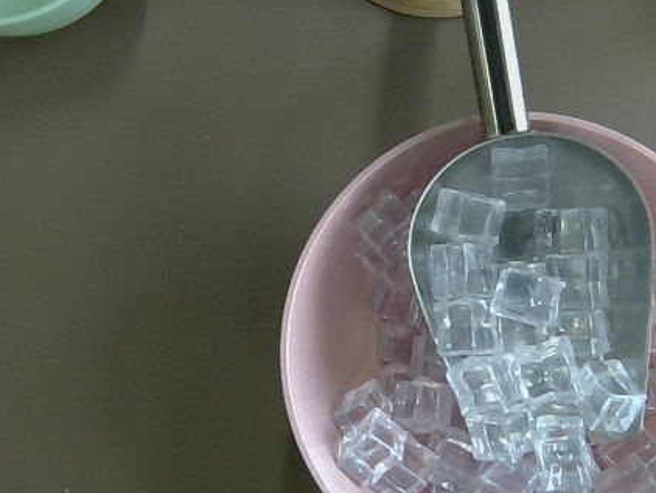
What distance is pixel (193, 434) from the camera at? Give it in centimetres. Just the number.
38.8
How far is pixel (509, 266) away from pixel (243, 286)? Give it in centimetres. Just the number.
15.6
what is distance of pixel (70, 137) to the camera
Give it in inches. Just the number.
16.2
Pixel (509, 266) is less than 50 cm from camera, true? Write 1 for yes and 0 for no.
1
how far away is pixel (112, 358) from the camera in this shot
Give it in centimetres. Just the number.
39.6
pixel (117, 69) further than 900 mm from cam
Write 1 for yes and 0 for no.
0
